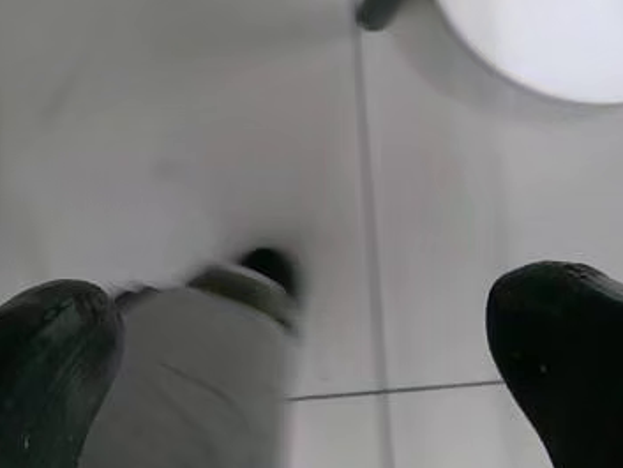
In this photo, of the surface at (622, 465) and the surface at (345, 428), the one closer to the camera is the surface at (622, 465).
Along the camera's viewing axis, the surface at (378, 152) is 626mm out.
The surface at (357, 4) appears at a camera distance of 619mm.
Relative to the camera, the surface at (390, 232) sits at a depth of 624mm.
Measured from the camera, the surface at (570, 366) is 87mm away.
